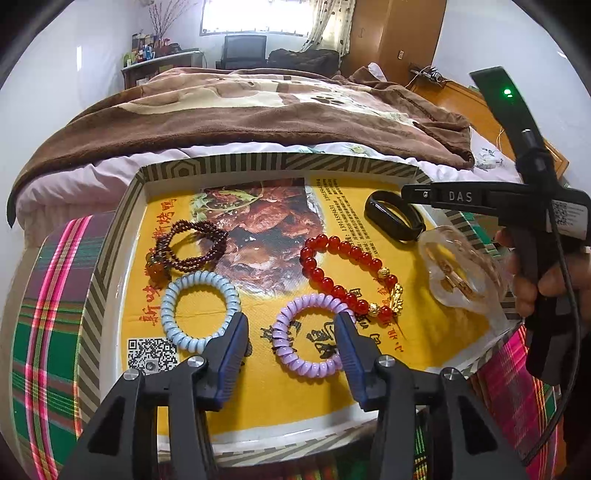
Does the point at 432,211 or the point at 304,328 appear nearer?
the point at 304,328

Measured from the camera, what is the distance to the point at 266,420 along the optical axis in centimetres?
10.1

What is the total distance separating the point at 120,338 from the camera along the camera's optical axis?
0.371 ft

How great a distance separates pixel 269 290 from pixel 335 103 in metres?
0.89

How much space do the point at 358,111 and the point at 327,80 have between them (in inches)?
37.79

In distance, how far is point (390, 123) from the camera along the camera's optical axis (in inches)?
27.07

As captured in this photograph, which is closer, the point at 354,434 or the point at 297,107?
the point at 354,434

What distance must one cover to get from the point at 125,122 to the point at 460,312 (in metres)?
0.75

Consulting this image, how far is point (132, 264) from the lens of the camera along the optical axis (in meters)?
0.15

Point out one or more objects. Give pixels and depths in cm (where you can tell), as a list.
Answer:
- purple coil bracelet (308, 334)
- red bead bracelet (349, 278)
- yellow-lined tray (258, 164): 21.3 cm
- blue coil bracelet (201, 310)

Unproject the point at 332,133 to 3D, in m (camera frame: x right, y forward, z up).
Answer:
(0.093, 0.462, 0.289)

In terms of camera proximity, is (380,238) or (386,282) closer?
(386,282)

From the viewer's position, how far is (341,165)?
233 millimetres

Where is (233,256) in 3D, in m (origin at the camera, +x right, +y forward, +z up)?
(-0.044, 0.163, 0.002)

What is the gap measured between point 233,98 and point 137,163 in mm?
460

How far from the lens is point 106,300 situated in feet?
0.37

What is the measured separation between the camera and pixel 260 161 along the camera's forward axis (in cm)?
21.1

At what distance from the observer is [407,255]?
0.621 feet
